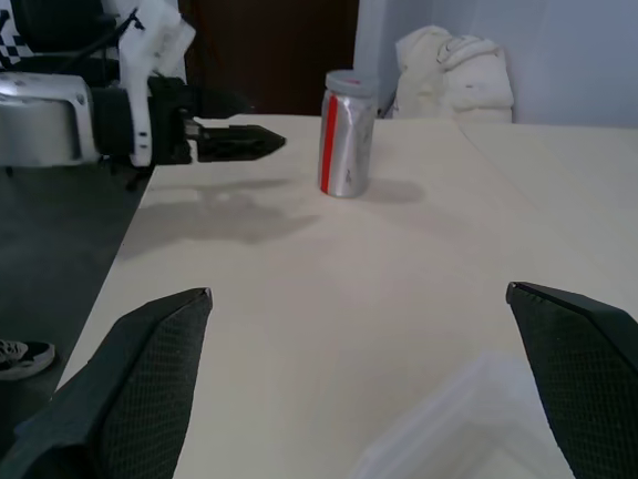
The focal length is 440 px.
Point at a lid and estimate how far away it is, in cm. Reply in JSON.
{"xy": [343, 81], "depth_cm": 39.3}
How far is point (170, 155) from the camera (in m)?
0.340
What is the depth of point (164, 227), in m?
0.382
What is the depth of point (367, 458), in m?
0.222
